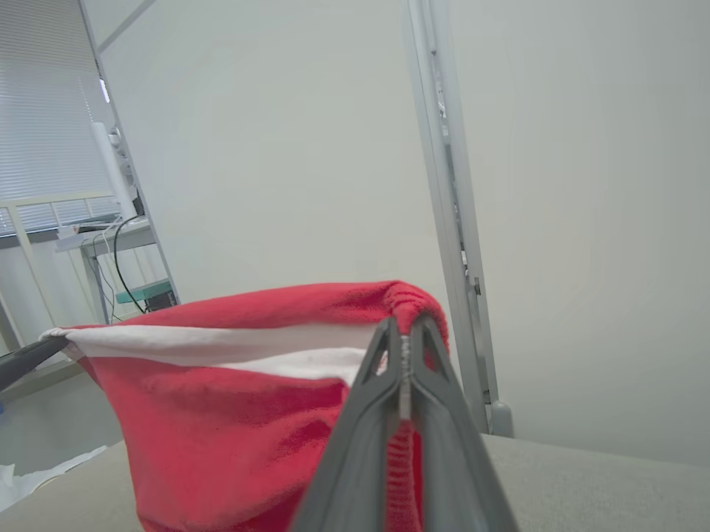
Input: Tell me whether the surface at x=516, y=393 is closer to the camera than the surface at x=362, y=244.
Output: Yes.
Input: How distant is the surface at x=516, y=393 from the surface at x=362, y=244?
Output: 450 mm.
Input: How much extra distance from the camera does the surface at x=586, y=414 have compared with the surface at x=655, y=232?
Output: 86 mm.
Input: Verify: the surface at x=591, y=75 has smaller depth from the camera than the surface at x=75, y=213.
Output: Yes.
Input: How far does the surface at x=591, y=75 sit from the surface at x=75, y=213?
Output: 2490 mm.
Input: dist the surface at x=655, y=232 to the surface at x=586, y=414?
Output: 331 mm.
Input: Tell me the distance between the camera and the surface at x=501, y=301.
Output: 658 mm.
